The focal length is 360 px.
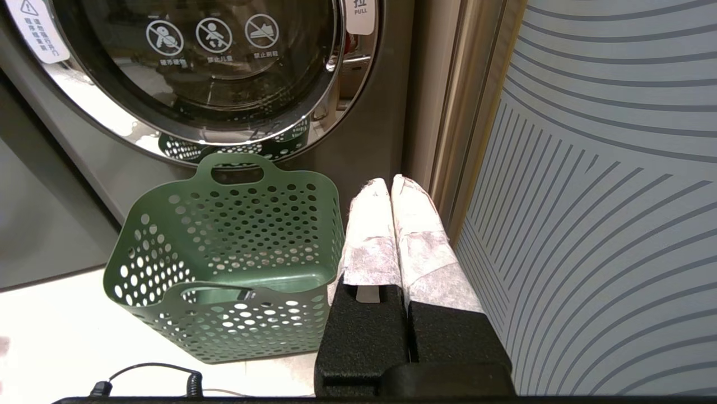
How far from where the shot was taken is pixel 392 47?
64.6 cm

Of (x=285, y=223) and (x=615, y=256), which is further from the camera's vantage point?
(x=285, y=223)

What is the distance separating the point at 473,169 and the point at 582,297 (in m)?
0.181

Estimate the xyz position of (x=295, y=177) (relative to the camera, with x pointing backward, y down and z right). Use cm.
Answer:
(-71.4, -5.2, -12.7)

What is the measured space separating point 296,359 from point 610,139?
0.705 meters

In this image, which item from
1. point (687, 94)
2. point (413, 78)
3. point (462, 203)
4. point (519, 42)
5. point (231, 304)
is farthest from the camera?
point (413, 78)

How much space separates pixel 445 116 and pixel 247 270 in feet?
2.123

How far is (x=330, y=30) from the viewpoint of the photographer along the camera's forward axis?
601 millimetres

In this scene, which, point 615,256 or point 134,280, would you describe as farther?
point 134,280

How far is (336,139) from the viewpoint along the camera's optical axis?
750 millimetres

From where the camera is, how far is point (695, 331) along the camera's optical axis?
19.7cm

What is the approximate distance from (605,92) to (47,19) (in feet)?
2.207

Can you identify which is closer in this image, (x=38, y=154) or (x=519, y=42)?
(x=519, y=42)

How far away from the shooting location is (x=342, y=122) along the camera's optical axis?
2.337 ft

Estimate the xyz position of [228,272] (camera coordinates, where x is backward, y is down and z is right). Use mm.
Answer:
(-871, 164, -316)

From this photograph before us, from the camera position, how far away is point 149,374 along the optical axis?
0.738 metres

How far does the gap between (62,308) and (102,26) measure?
0.678m

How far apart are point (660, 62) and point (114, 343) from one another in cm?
99.1

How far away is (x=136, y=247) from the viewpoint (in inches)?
25.19

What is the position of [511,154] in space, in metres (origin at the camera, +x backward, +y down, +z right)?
(-0.340, -0.047, 0.143)

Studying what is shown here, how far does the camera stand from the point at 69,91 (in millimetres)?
572

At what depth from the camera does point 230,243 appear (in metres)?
0.816

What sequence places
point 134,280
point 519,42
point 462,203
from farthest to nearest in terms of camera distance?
point 134,280
point 462,203
point 519,42
